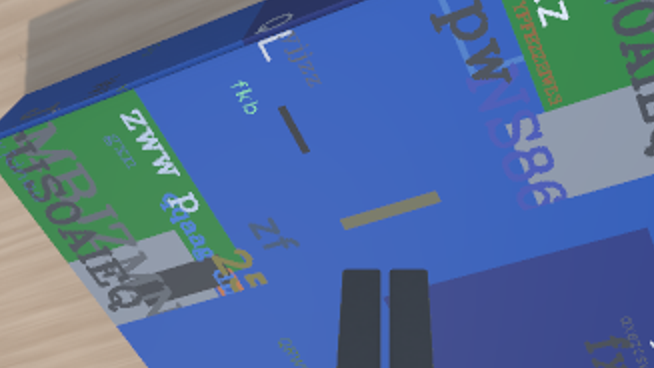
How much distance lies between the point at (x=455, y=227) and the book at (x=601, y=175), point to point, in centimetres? 3.1 cm
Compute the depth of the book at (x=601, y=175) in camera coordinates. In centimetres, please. 15.9 cm
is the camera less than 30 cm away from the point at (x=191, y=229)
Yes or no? yes
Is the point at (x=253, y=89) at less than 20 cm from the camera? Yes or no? yes
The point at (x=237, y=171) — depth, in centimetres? 17.2 cm
